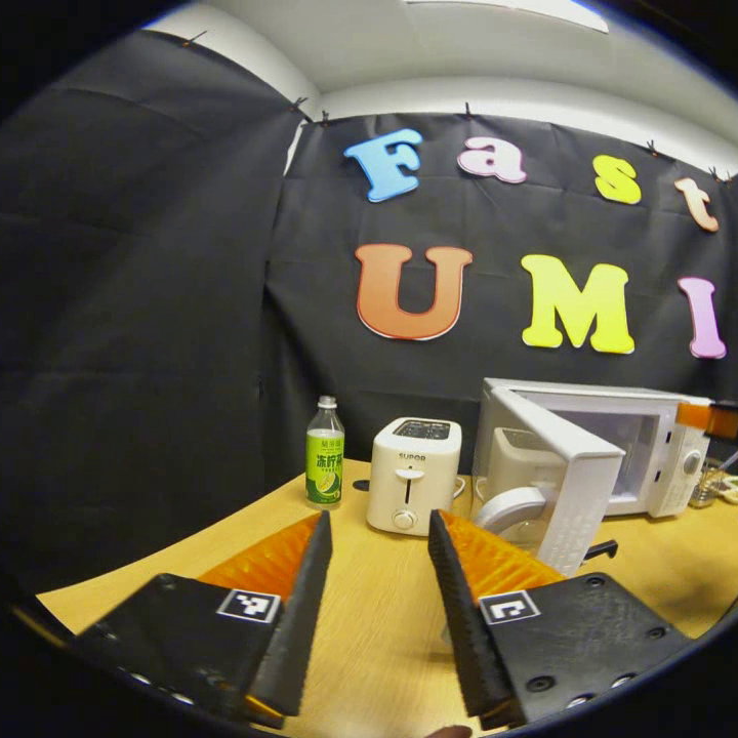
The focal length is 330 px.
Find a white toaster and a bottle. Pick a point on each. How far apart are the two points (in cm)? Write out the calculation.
White toaster: at (416, 444), depth ≈ 41.4 cm
Bottle: at (325, 434), depth ≈ 47.0 cm
Difference across the image ≈ 13.1 cm
Depth difference = 47.0 - 41.4 = 5.6 cm
Distance = √(difference across the image² + depth difference²) = √(13.1² + 5.6²) = 14.2 cm
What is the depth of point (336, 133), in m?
0.86
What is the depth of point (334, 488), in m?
0.47
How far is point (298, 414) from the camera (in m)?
0.88
